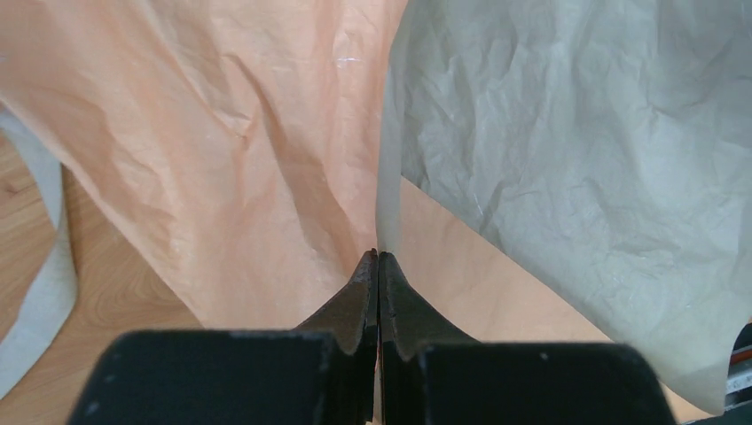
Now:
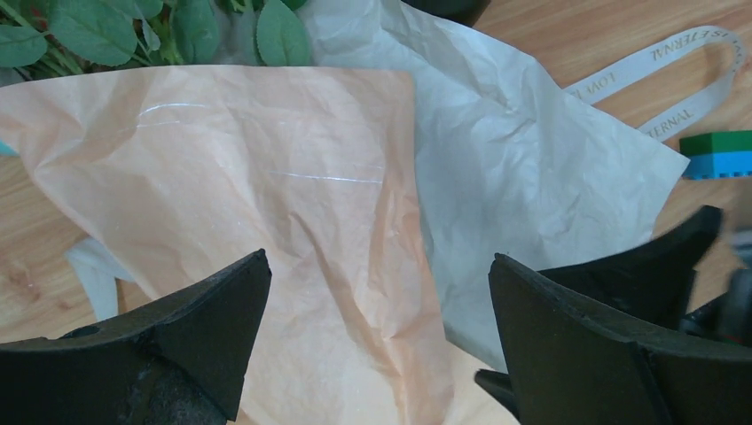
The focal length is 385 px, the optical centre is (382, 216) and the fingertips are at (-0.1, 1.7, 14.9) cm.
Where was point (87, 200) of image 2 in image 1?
out of view
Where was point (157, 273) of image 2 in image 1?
[69, 130]
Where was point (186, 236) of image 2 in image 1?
[110, 89]
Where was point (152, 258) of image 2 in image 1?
[59, 108]
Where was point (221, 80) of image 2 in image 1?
out of view
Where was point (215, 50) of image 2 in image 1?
out of view
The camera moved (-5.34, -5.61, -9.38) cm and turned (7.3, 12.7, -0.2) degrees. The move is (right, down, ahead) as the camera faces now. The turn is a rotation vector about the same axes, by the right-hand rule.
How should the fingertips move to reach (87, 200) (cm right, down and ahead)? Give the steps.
Match in image 1: out of view, so can't triangulate
Depth ≈ 22.6 cm
Right of the camera ≈ -17.6 cm
Down from the camera ≈ -0.9 cm
Offset = (right, down, depth) - fingertips = (-17.6, -0.9, 22.6) - (-0.1, 1.7, 14.9) = (-17.5, -2.6, 7.7) cm
If I closed now, would that point be between the fingertips? no
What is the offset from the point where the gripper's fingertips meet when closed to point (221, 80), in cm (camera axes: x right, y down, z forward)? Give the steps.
Match in image 1: out of view, so can't triangulate
Depth ≈ 24.3 cm
Right of the camera ≈ -10.3 cm
Down from the camera ≈ -8.7 cm
Offset = (right, down, depth) - fingertips = (-10.3, -8.7, 24.3) - (-0.1, 1.7, 14.9) = (-10.2, -10.4, 9.4) cm
If I closed now, would that point be between the fingertips? no
